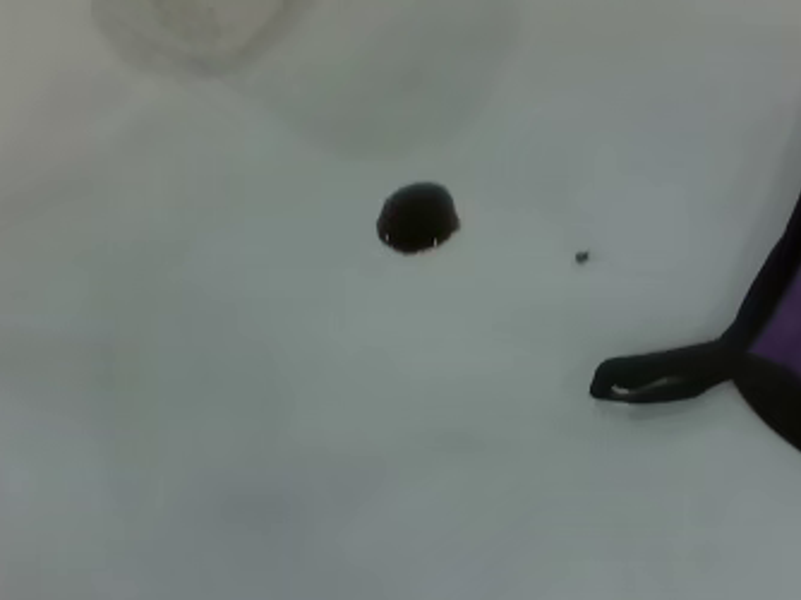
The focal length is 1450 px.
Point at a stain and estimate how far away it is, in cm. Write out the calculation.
Location: (416, 219)
Edges: (377, 231), (455, 205)
Apparent size = √((455 − 377)² + (231 − 205)²) = 82 px
True size ≈ 2.8 cm
Depth = focal length × true size ÷ apparent size = 1450 × 2.8 ÷ 82 = 49.5 cm
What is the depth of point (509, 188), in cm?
49.6
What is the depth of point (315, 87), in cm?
52.3
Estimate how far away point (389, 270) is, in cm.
49.6
